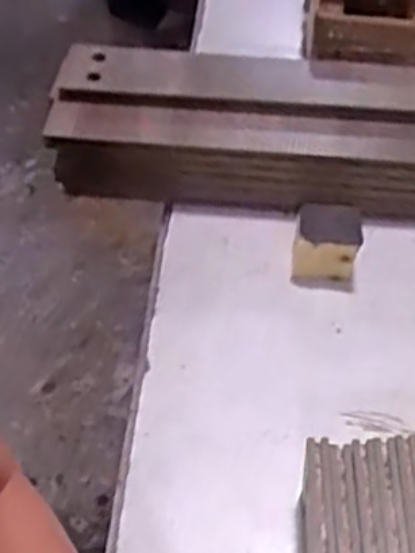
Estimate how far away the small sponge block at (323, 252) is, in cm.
79.7
